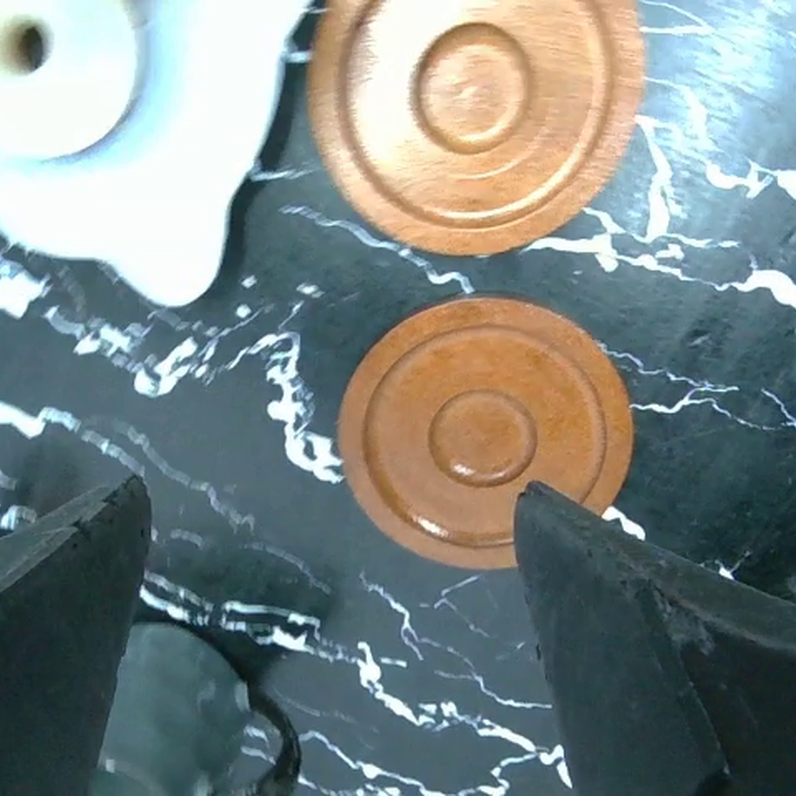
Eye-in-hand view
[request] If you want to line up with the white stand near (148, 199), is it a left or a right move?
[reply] left
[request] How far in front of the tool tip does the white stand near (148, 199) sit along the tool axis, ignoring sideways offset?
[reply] ~139 mm
